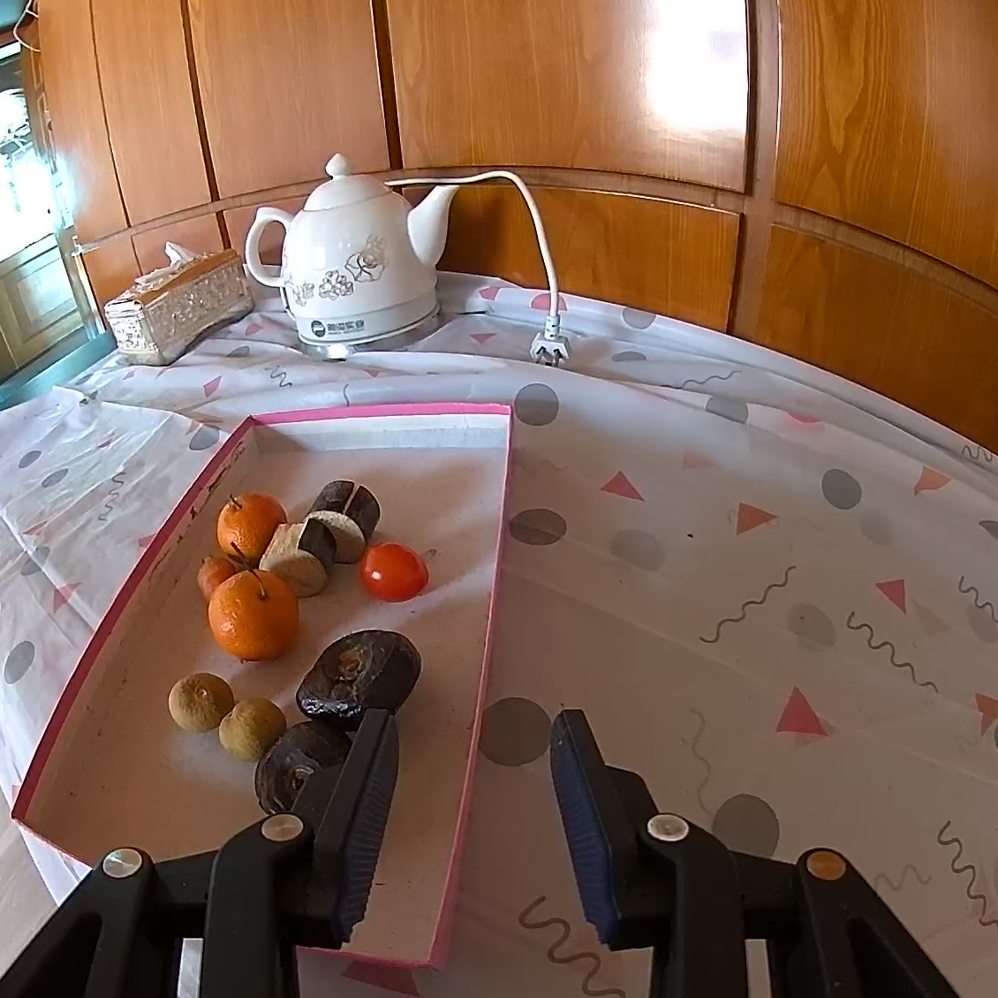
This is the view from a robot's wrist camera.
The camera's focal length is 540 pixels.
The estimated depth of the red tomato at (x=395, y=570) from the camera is 24.3 cm.
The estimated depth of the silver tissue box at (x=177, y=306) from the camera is 53.2 cm.
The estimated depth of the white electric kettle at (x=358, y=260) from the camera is 41.2 cm.
